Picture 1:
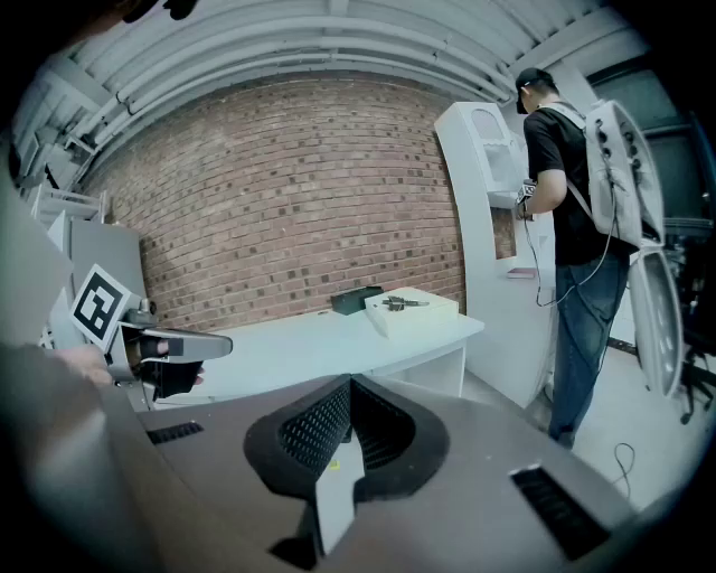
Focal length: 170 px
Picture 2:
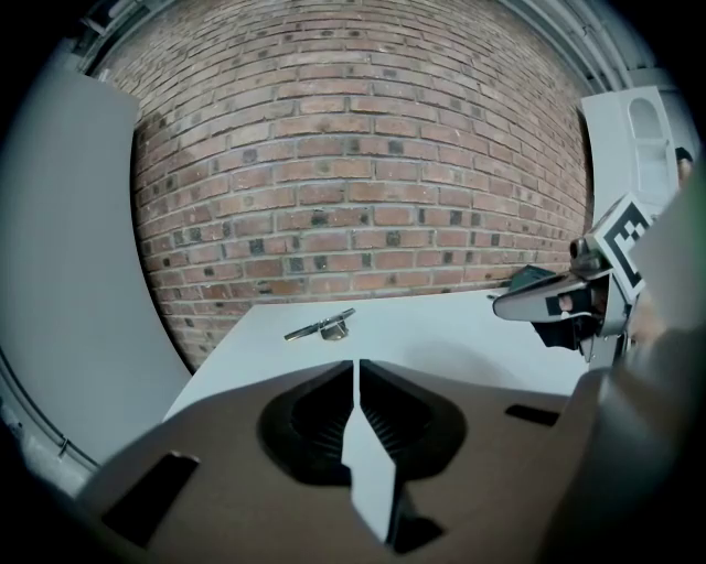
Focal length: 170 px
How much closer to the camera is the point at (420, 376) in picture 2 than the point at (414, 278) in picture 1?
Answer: 99.0 centimetres.
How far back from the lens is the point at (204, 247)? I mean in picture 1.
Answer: 76.9 centimetres.
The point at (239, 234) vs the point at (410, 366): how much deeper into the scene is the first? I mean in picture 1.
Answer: 42.1 centimetres.
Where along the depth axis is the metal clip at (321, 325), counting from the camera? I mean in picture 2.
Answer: 32.4 centimetres.
